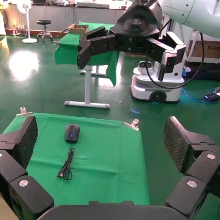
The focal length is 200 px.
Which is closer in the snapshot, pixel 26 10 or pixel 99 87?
pixel 99 87

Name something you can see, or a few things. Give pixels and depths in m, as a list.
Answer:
- green worktop [109,156]: 0.752 m
- mouse [72,132]: 0.810 m

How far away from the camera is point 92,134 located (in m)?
0.849

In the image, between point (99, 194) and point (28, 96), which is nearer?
point (99, 194)

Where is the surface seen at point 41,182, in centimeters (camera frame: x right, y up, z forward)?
(-22.4, -23.4, 62.2)

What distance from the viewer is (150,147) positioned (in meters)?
1.864

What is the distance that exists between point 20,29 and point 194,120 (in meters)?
4.428

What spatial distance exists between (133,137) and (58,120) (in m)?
0.345

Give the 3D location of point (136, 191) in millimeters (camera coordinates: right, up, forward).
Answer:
(80, -258, 639)

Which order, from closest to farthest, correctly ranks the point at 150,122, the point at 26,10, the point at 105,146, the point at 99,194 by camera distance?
the point at 99,194 < the point at 105,146 < the point at 150,122 < the point at 26,10

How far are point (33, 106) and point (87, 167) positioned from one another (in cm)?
177.7

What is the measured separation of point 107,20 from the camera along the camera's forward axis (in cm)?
446.6

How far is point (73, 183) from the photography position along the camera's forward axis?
63.3cm

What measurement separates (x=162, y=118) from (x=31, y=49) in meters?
3.041

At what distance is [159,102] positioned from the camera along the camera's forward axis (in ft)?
8.260

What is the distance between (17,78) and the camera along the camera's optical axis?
2.819 m

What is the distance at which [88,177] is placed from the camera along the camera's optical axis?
0.661 meters

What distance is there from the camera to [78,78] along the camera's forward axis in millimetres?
2972
